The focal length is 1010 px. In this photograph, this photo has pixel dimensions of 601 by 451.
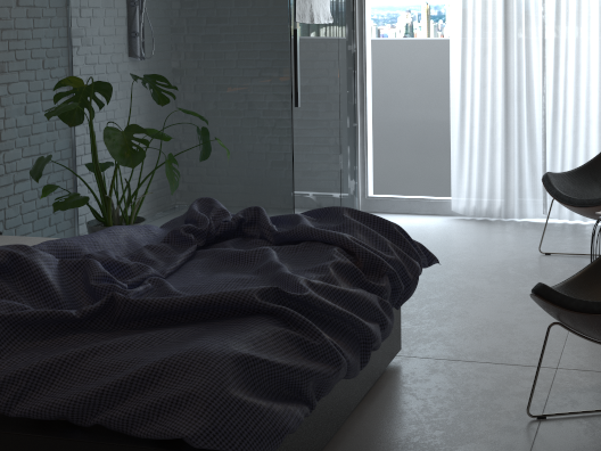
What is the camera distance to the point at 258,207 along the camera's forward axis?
3.74 m

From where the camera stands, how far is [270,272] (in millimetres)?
3201

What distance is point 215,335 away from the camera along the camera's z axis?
8.91ft

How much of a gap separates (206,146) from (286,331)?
286 cm

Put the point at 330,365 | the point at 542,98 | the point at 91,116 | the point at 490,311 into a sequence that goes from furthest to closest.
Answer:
the point at 542,98
the point at 91,116
the point at 490,311
the point at 330,365

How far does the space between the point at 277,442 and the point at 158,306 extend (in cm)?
54

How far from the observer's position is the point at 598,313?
122 inches

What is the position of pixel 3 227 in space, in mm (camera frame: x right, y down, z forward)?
(-1580, -6, 5658)

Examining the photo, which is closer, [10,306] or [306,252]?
[10,306]

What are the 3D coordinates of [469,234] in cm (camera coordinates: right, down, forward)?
(103, 6, 614)

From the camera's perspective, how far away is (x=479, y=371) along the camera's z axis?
152 inches

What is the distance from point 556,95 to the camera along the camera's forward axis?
20.2 ft

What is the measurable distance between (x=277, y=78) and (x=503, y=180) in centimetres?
174

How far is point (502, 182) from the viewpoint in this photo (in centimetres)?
647

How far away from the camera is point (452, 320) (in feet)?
14.7

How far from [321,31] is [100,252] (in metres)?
3.04

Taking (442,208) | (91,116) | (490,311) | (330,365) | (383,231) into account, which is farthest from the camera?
(442,208)

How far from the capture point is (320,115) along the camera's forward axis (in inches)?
240

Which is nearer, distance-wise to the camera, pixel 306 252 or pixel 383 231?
pixel 306 252

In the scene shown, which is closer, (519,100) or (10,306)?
(10,306)

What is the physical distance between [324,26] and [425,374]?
2.86 metres

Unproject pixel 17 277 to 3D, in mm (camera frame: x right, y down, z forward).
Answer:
(-810, 141, 3061)

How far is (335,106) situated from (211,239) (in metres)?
2.80
